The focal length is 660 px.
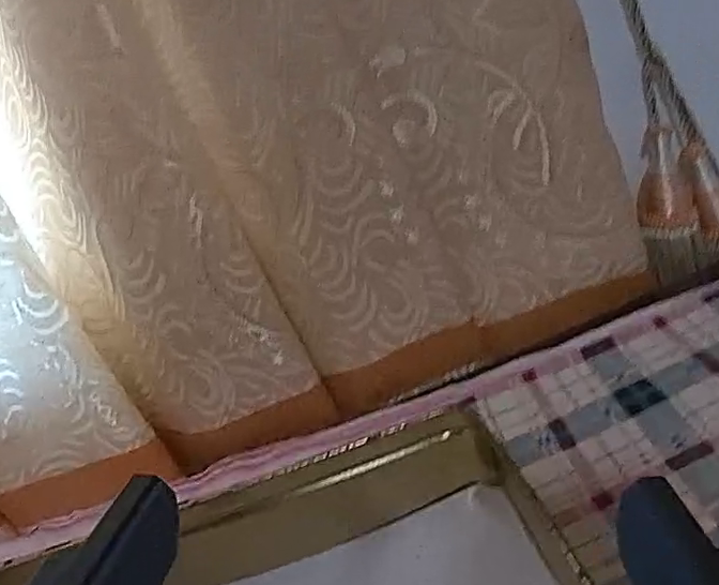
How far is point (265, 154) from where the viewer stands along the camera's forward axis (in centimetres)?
32.1

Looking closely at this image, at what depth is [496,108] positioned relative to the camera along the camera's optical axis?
0.327 meters

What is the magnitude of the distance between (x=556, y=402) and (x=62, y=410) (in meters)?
0.277

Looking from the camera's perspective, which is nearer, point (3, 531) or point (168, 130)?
point (168, 130)

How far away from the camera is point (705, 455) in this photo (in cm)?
23.3

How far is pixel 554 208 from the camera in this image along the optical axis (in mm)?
353

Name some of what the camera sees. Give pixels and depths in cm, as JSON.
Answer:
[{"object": "tray", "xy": [346, 500], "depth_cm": 26.0}]

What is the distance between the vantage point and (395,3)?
0.988ft

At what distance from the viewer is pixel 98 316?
35.2cm

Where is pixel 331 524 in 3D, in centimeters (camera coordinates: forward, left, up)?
(26.1, 1.2, -9.6)

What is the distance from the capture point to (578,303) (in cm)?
37.5

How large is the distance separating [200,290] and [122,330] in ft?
0.179

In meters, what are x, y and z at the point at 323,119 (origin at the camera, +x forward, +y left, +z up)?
(0.317, 0.018, 0.085)

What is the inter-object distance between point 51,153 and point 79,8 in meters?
0.080

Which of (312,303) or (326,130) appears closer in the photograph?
(326,130)

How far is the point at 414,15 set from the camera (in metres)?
0.305

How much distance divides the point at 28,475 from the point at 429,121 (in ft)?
1.064

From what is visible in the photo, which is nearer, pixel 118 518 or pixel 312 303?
pixel 118 518
